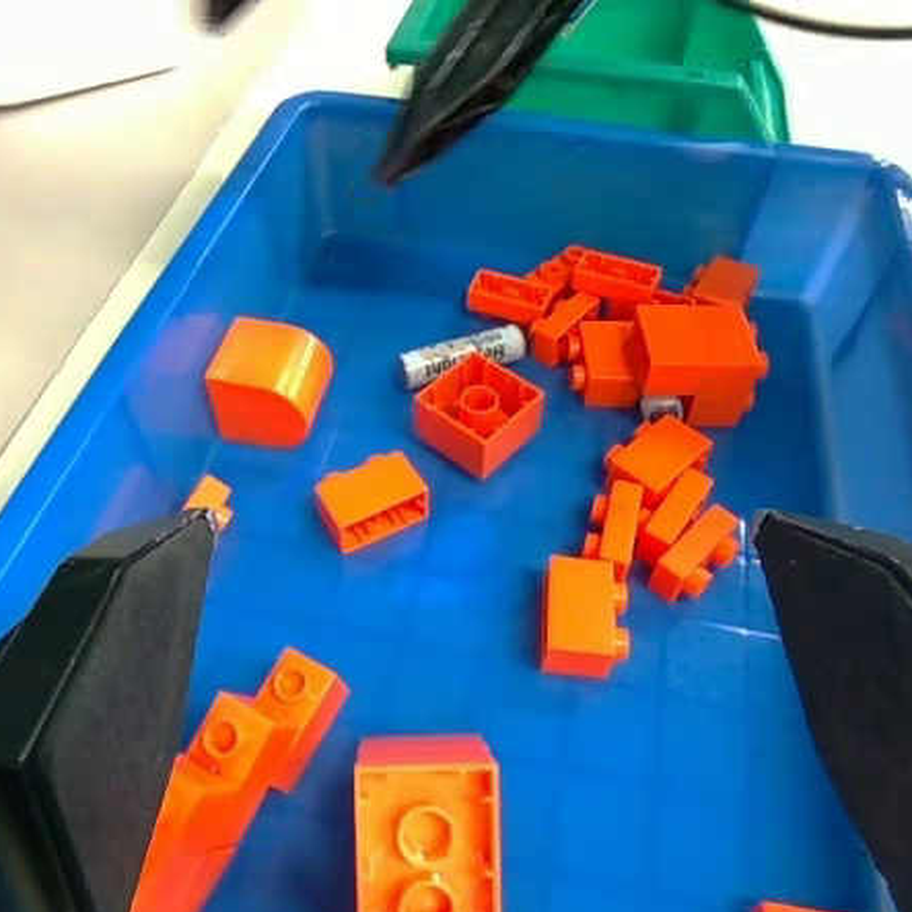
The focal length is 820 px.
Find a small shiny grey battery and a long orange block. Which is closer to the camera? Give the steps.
Small shiny grey battery: at (499, 344), depth ≈ 28.1 cm
Long orange block: at (375, 499), depth ≈ 24.0 cm
Compare the depths: 24.0 < 28.1
Closer to the camera: long orange block
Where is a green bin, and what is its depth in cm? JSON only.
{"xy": [711, 81], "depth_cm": 29.0}
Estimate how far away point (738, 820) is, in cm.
19.8
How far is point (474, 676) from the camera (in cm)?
21.9
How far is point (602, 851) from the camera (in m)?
0.193
